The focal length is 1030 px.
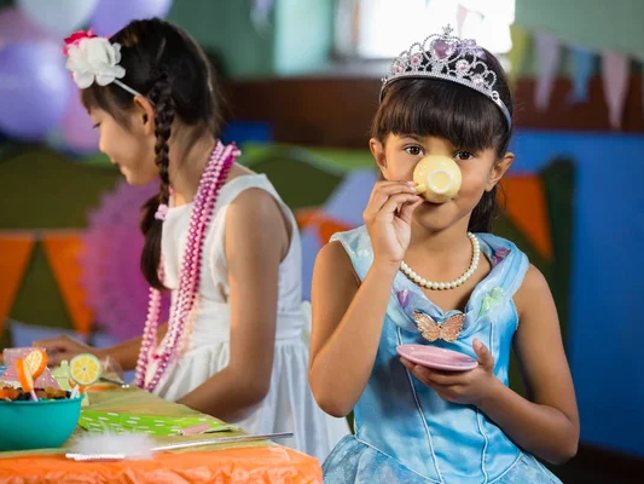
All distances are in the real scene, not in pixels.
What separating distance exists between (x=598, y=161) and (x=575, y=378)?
0.86 metres

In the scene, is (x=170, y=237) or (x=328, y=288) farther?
(x=170, y=237)

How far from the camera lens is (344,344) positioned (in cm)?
144

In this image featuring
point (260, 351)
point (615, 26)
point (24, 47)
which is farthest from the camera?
point (24, 47)

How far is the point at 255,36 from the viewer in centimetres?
665

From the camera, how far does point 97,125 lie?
2075mm

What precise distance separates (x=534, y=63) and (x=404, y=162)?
2969 mm

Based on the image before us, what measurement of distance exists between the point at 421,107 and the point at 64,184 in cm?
265

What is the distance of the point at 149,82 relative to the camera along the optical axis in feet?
6.65

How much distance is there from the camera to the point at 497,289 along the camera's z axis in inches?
61.9

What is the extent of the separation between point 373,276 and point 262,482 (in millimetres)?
378

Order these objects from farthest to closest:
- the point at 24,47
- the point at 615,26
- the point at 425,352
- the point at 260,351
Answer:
1. the point at 24,47
2. the point at 615,26
3. the point at 260,351
4. the point at 425,352

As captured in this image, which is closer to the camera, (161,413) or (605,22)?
(161,413)

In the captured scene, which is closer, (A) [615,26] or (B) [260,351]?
(B) [260,351]

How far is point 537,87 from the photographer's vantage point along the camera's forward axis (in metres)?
4.24

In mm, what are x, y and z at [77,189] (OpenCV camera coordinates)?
(-922, -199, 3905)

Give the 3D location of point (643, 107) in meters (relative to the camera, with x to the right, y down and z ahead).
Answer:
(1.19, -0.50, 3.79)

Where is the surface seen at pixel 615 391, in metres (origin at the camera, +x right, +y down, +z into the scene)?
(1.13, 0.57, 3.94)

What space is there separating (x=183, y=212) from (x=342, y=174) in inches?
69.7

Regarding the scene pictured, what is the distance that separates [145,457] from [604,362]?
3.10 meters

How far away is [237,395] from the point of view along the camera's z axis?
188cm

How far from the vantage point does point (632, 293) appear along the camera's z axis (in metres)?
3.86

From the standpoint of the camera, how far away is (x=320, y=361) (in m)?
1.47
